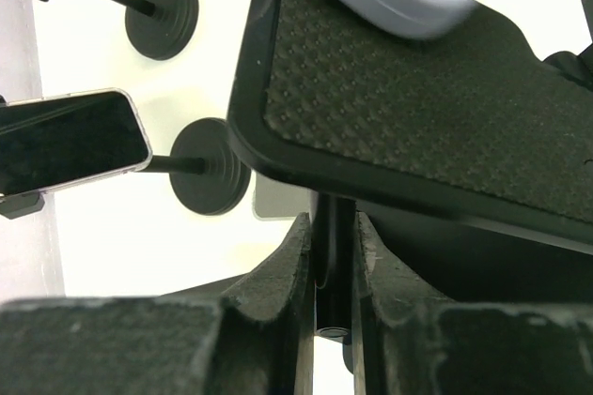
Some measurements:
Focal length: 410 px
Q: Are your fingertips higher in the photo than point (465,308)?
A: Yes.
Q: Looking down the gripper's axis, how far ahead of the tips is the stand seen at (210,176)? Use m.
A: I'd say 0.204 meters.
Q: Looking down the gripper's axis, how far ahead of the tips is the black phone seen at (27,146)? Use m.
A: I'd say 0.124 meters.
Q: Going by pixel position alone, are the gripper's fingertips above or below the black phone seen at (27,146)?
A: In the image, the gripper's fingertips are below the black phone seen at (27,146).
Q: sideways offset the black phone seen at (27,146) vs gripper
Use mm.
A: Around 229 millimeters to the left.
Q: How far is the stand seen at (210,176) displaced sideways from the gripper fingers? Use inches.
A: 5.6 inches to the left, more or less.
